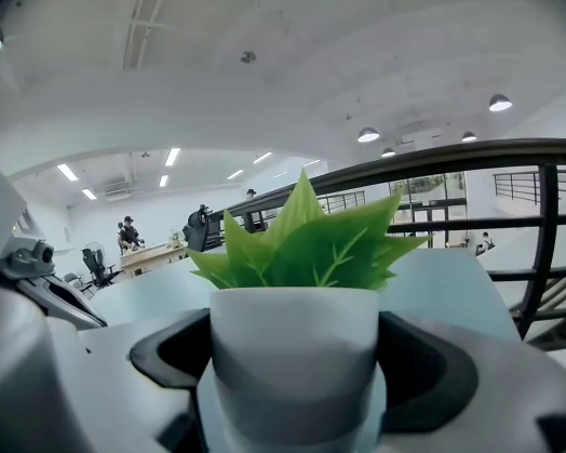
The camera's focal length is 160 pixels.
From the camera, the spot at pixel 158,240 is more distant than the spot at pixel 197,306 by 579 cm.
Between the spot at pixel 364,154 and the spot at pixel 416,111, the distance is 255 cm.
From where the picture was taken, the spot at pixel 416,111 is about 352 cm away.
The distance from the camera to the spot at pixel 408,211 comes out to 592 cm.
From the viewpoint of this photo, the spot at pixel 364,154 is 586 cm away.
The spot at pixel 410,108 appears at a camera distance of 345 cm.
The camera is separated from the spot at pixel 406,205 by 594 cm.
